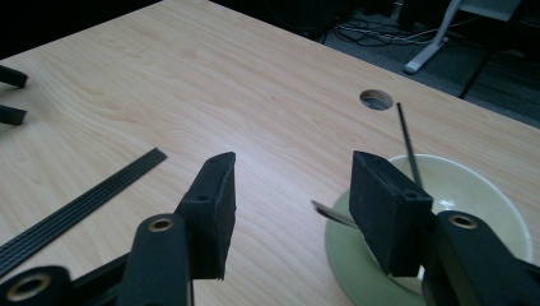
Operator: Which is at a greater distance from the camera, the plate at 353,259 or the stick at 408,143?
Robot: The stick.
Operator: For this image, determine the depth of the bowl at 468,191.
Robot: 24.7cm.
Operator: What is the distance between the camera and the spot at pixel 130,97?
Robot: 41.6cm.
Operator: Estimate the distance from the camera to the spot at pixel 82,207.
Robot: 29.4cm.
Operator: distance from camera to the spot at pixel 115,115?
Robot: 39.0cm.
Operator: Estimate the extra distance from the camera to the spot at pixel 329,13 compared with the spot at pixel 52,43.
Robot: 116.1cm.
